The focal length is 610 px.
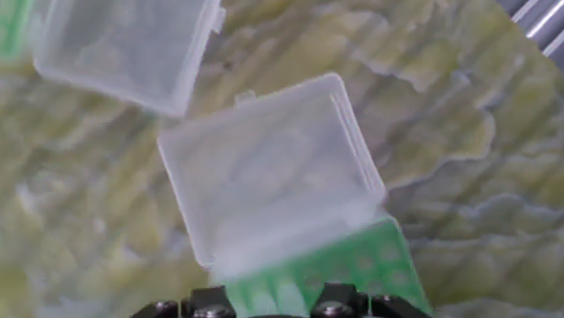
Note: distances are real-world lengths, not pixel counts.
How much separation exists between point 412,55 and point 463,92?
5.1 centimetres

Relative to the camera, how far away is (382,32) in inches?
18.79

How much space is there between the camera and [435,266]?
50.2cm

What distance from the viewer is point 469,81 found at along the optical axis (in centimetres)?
48.7

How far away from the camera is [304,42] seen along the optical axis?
474 mm

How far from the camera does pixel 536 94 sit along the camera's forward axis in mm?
492

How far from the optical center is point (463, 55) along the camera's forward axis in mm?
484

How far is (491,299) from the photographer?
510 mm

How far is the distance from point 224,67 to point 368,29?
4.59 inches

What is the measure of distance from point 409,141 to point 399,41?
0.260 feet

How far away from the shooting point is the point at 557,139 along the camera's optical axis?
499mm

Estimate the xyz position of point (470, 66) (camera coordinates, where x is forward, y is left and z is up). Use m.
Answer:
(0.486, -0.150, 0.074)

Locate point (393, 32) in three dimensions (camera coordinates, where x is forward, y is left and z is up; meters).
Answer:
(0.478, -0.087, 0.099)

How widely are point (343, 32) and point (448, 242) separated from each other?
0.190m

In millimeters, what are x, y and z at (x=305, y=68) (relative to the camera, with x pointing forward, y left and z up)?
(478, -19, 70)

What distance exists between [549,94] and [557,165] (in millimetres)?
58

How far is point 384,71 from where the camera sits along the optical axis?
482 millimetres
